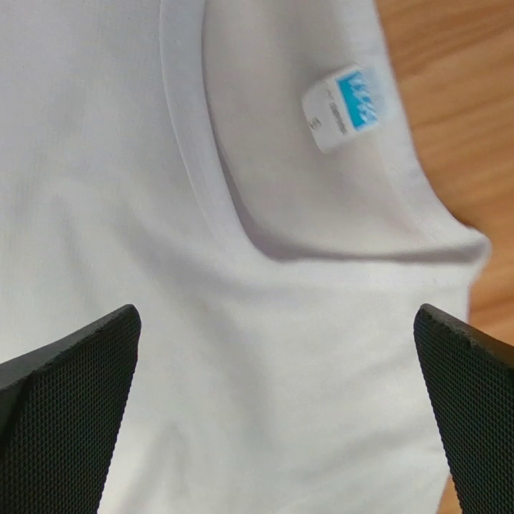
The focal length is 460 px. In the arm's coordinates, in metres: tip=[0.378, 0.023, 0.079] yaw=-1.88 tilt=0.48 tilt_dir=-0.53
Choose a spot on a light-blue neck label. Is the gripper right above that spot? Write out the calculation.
Light-blue neck label: pixel (345, 106)
Where the gripper would land: (265, 239)
Offset right in the image ≈ 0.034 m
Offset up in the image ≈ 0.056 m
Image right, in the arm's axes = (cos(yaw), sin(yaw)) = (cos(-1.88), sin(-1.88)) = (-0.304, -0.953)
Image up, in the arm's axes = (-sin(yaw), cos(yaw)) = (0.953, -0.304)
Move = offset right * image right + offset up * image up = 0.034 * (-0.304, -0.953) + 0.056 * (0.953, -0.304) = (0.043, -0.049) m
Target = tip + move = (0.378, 0.023) + (0.043, -0.049) = (0.421, -0.026) m
Distance to move = sqrt(0.043^2 + (-0.049)^2) = 0.065 m
Lined up (within 0.02 m)? 0.065 >= 0.02, so no
